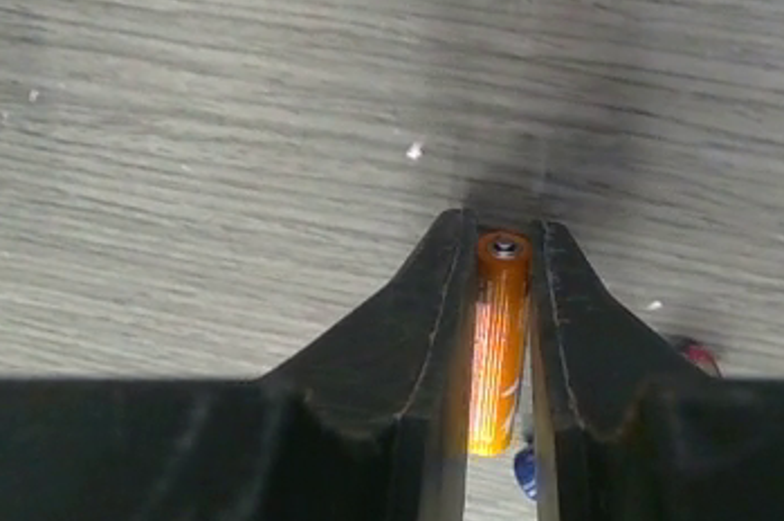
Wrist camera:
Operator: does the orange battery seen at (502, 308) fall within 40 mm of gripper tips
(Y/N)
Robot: Y
